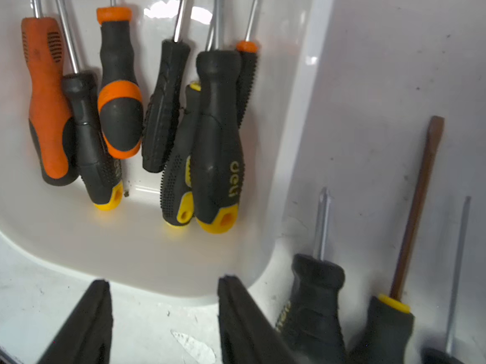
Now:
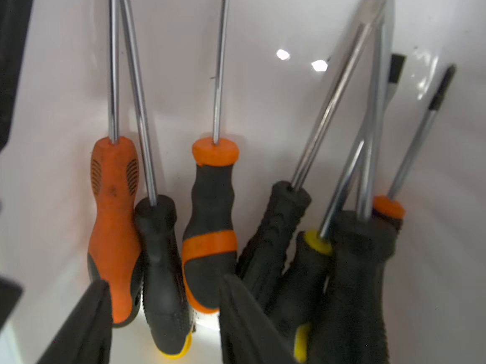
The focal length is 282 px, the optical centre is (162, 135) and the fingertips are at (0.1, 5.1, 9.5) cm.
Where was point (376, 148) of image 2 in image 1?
out of view
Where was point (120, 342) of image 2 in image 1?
[63, 200]
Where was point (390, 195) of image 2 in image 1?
[248, 35]
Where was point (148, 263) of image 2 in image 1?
[76, 123]
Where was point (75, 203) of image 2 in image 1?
[13, 77]
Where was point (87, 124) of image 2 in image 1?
[19, 9]
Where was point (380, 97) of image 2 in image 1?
out of view
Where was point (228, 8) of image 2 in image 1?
out of view
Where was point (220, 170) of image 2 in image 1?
[118, 27]
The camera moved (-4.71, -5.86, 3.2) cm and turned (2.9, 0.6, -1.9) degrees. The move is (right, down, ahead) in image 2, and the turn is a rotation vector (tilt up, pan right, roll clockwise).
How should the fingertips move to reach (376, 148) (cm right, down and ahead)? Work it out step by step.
Same point in image 1: out of view, so can't triangulate
Estimated depth ≈ 10.4 cm
Right of the camera = (x − centre x) × depth / focal length = (376 − 162) × 10.4 / 282 = 7.9 cm
Down from the camera = (y − centre y) × depth / focal length = (148 − 135) × 10.4 / 282 = 0.5 cm
From the fingertips = (right, down, depth) − fingertips = (7.9, 0.5, 10.4) − (0.1, 5.1, 9.5) = (7.8, -4.6, 0.9) cm
Would the fingertips close on that exact spot? no
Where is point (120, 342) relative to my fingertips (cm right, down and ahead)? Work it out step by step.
Same point in image 1: (63, 200)
Lens distortion: small
Corrected for the turn = (63, 200) rotated by (-2.9, -0.6, 1.9) degrees = (56, 212)
Disparity in y = 212 − 342 = -130 px
Pixels from centre = 212 − 135 = 77 px
Depth = (focal length × move down − pixels from centre × move ahead) / disparity = (282 × (-5.86) − 77 × 3.2) / (-130) = (-1652.52 − 246.4) / (-130) = -1898.92 / (-130) = 14.6 cm
Right of the camera ≈ -2.2 cm
Down from the camera ≈ 10.0 cm
From the fingertips = (right, down, depth) − fingertips = (-2.2, 10.0, 14.6) − (0.1, 5.1, 9.5) = (-2.3, 4.9, 5.1) cm
Would the fingertips close on that exact spot? no
